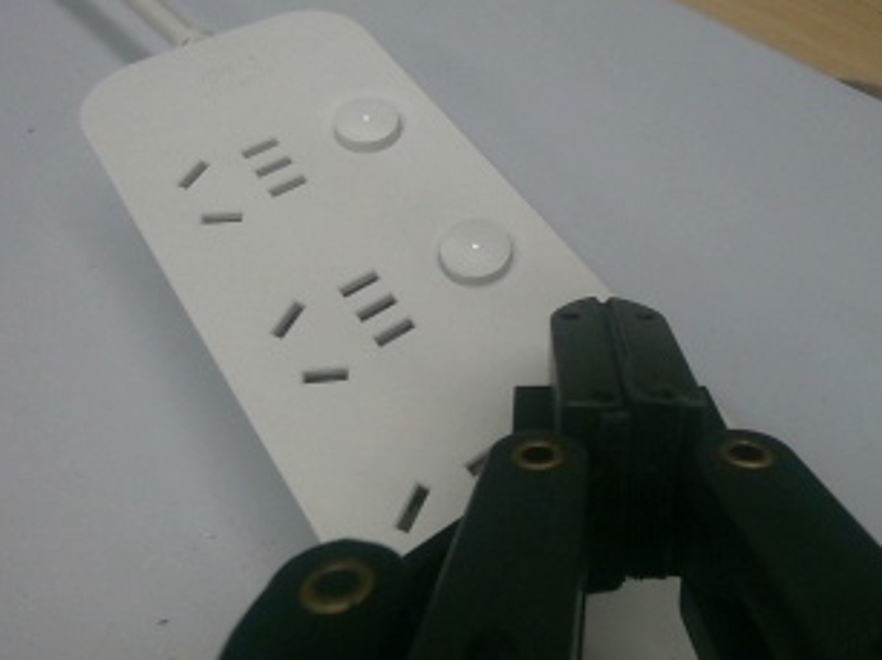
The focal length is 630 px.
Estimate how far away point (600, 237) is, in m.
0.167
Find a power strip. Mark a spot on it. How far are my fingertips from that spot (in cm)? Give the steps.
Where the fingertips would meet: at (581, 350), depth ≈ 11.2 cm
Power strip: at (373, 278), depth ≈ 11.9 cm
Ahead = object depth - fingertip depth = 11.9 - 11.2 = 0.7 cm
Right of the fingertips ≈ -3.9 cm
Down from the fingertips ≈ -1.3 cm
Total distance = √(ahead² + right² + down²) = √(0.7² + (-3.9)² + (-1.3)²) = 4.2 cm
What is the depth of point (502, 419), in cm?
10.4
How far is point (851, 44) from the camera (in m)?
0.251
